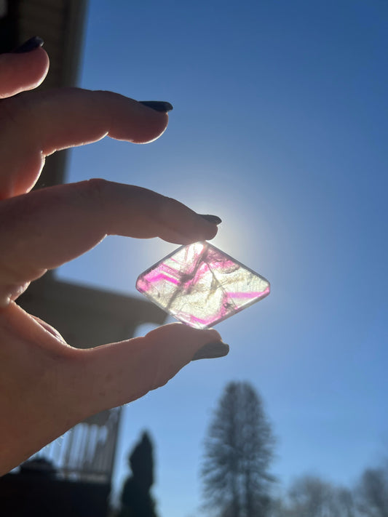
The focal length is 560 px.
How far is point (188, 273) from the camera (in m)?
0.209
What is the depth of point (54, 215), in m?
0.145
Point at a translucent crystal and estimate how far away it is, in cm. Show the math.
Position in the image: (202, 284)
Endpoints: (136, 281), (268, 289)
Apparent size = √((268 − 136)² + (289 − 281)²) = 132 px
Physical size ≈ 5.0 cm
Distance from the camera = focal length × physical size ÷ apparent size = 560 × 5.0 ÷ 132 = 21.2 cm
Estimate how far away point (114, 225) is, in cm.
15.6
